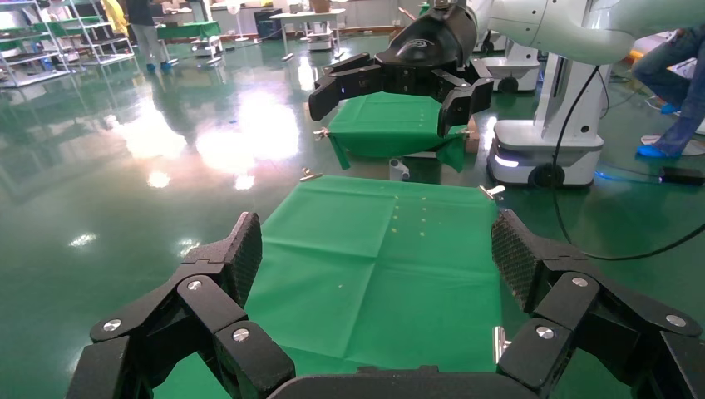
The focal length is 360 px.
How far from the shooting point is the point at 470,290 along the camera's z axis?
76.5 centimetres

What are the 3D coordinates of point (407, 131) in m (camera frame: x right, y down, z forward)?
(0.240, -0.319, 1.600)

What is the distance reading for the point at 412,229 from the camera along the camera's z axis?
3.080 feet

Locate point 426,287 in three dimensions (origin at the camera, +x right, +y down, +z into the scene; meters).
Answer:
(0.156, 0.178, 0.774)

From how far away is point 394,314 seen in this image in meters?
0.713

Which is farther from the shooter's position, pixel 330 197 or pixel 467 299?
pixel 330 197

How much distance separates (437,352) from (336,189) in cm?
59.1

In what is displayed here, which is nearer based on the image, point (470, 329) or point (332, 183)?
point (470, 329)

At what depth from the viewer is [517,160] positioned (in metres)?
2.337

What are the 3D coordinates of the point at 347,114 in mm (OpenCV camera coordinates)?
(-31, -447, 1805)

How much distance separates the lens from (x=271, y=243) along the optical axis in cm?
89.9

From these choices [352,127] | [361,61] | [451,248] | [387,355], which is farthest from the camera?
[352,127]

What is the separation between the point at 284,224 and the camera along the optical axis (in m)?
0.972

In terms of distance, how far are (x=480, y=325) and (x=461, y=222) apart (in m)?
0.330

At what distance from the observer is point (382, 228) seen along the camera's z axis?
0.945 m

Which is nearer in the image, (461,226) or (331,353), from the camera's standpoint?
(331,353)

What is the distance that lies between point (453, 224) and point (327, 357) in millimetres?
498

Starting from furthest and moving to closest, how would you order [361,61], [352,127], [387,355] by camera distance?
1. [352,127]
2. [387,355]
3. [361,61]

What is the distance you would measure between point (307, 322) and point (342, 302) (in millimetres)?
84

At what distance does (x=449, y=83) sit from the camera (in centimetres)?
30.3

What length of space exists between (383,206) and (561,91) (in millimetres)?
1747

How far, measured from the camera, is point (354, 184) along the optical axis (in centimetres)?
112.7

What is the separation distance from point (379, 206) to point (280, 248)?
306mm
